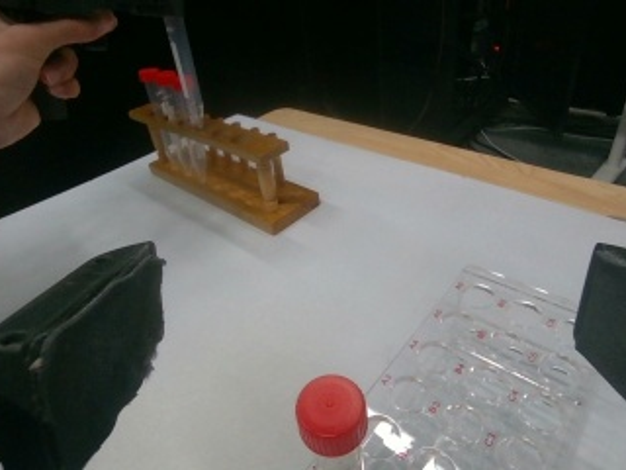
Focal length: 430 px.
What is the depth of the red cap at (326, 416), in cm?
12.6
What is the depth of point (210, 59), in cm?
133.2
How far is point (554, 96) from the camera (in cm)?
156.8
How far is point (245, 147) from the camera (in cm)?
38.2
